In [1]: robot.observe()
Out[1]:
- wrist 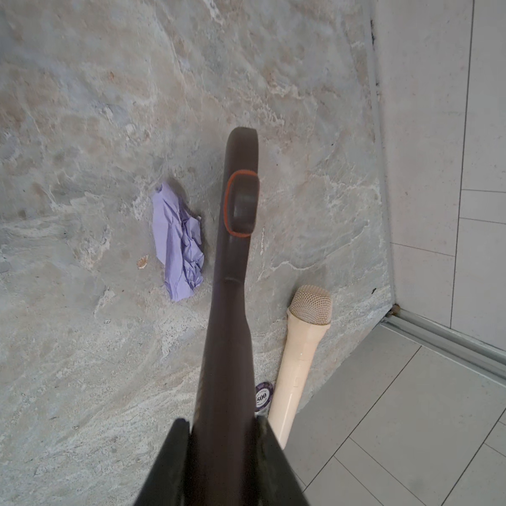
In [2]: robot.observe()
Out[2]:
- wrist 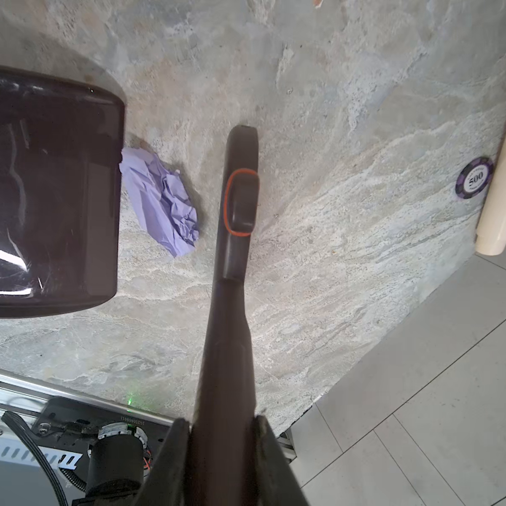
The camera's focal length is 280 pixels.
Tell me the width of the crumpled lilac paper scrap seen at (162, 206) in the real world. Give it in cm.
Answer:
4.6
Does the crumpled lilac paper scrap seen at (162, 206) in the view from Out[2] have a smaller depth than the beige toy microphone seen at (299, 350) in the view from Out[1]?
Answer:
Yep.
